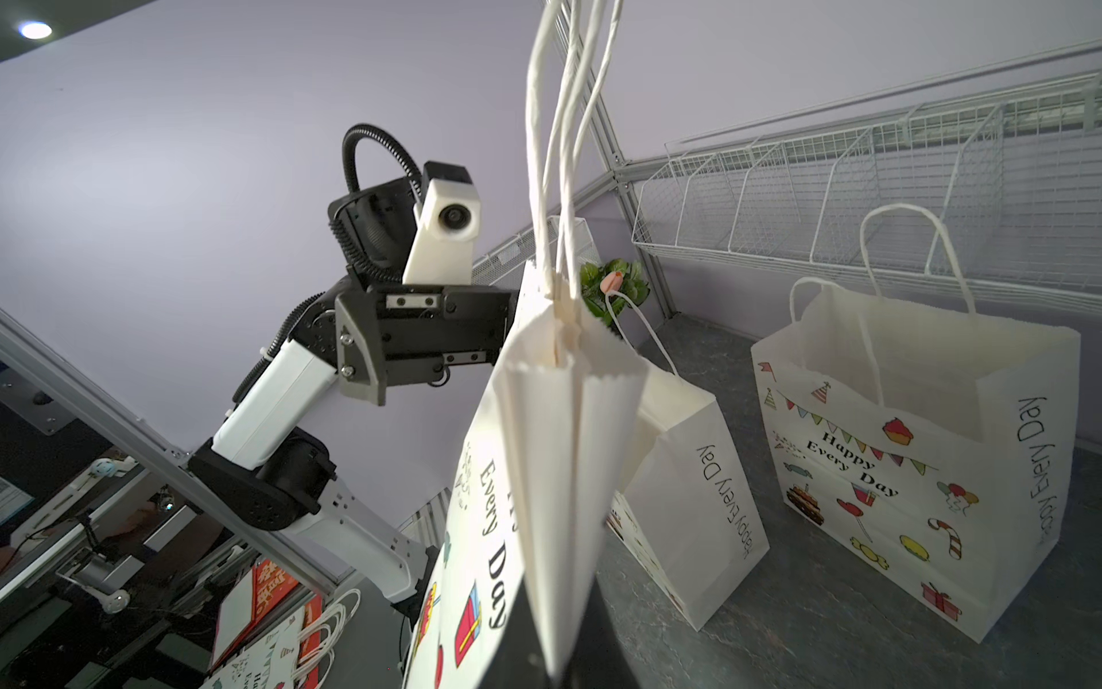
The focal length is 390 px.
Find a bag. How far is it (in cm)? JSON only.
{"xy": [954, 508], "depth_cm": 30.5}
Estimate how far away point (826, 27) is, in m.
0.440
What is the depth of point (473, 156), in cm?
77.7
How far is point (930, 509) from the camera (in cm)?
32.9
